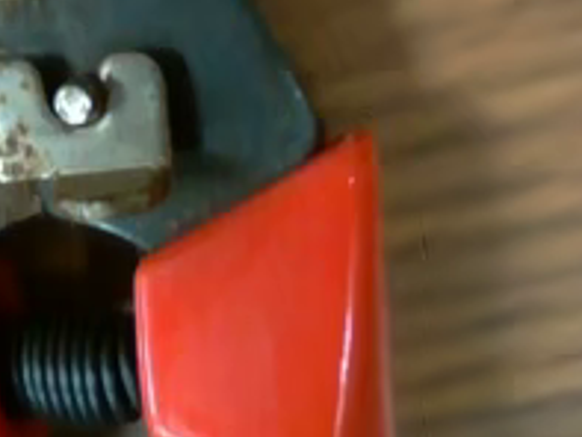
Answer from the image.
Seen from the camera, pixel column 122, row 10 lies at a depth of 6.7 cm.
The Euclidean distance from pixel column 31, row 28 to pixel column 125, row 187 measures 1.2 cm.
The depth of pixel column 542, row 296 is 8.2 cm.
The Euclidean distance from pixel column 122, row 10 to pixel column 1, row 426 measures 3.3 cm.
Seen from the camera, pixel column 1, row 426 lies at a depth of 7.4 cm.
